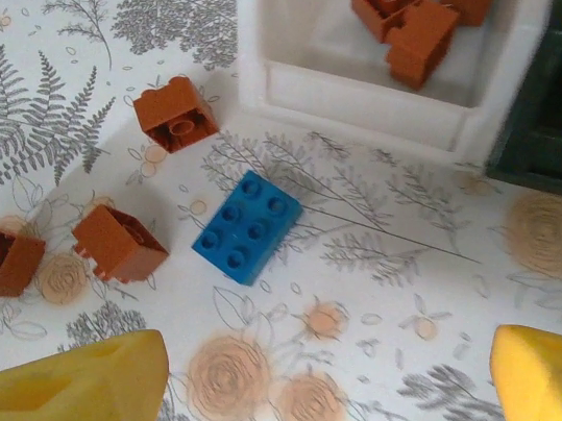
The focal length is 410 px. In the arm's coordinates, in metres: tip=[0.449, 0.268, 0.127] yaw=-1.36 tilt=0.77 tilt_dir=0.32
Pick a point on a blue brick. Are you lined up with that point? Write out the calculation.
Blue brick: at (243, 234)
Where the gripper would land if lowered straight down: (350, 340)
Offset right in the image: about -0.048 m
Offset up in the image: about 0.048 m
Image right, in the arm's axes = (cos(yaw), sin(yaw)) = (cos(-1.36), sin(-1.36)) = (0.209, -0.978)
Image up, in the arm's axes = (-sin(yaw), cos(yaw)) = (0.978, 0.209)
Move = offset right * image right + offset up * image up = -0.048 * (0.209, -0.978) + 0.048 * (0.978, 0.209) = (0.037, 0.057) m
New position = tip + move = (0.449, 0.268) + (0.037, 0.057) = (0.486, 0.325) m
Length of the move = sqrt(0.037^2 + 0.057^2) = 0.068 m
Lined up (within 0.02 m)? 0.068 >= 0.02, so no
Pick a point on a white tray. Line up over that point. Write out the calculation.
White tray: at (301, 6)
Where the gripper would land if lowered straight down: (350, 340)
Offset right in the image: about -0.018 m
Offset up in the image: about 0.172 m
Image right, in the arm's axes = (cos(yaw), sin(yaw)) = (cos(-1.36), sin(-1.36)) = (0.209, -0.978)
Image up, in the arm's axes = (-sin(yaw), cos(yaw)) = (0.978, 0.209)
Move = offset right * image right + offset up * image up = -0.018 * (0.209, -0.978) + 0.172 * (0.978, 0.209) = (0.164, 0.054) m
New position = tip + move = (0.449, 0.268) + (0.164, 0.054) = (0.613, 0.322) m
Length of the move = sqrt(0.164^2 + 0.054^2) = 0.173 m
Lined up to begin with (within 0.02 m)? 0.173 >= 0.02, so no
